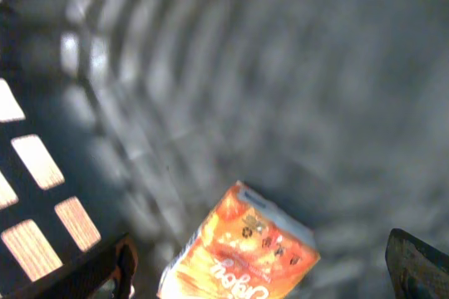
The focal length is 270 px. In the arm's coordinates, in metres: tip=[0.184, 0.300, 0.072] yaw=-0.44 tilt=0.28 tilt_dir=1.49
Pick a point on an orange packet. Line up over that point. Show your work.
Orange packet: pixel (248, 257)
Going straight down, the gripper lands at: (267, 212)
Gap right in the picture ≈ -0.009 m
Gap up in the picture ≈ -0.019 m
Picture right, in the arm's axes = (cos(yaw), sin(yaw)) = (cos(-0.44), sin(-0.44)) = (0.905, -0.426)
Picture up, in the arm's axes = (-sin(yaw), cos(yaw)) = (0.426, 0.905)
Move = gap right * picture right + gap up * picture up = -0.009 * (0.905, -0.426) + (-0.019) * (0.426, 0.905) = (-0.016, -0.013) m
Target = tip + move = (0.184, 0.300) + (-0.016, -0.013) = (0.168, 0.287) m
Length of the move = sqrt((-0.016)^2 + (-0.013)^2) = 0.021 m
Lined up before the move (within 0.02 m)? 0.021 >= 0.02, so no
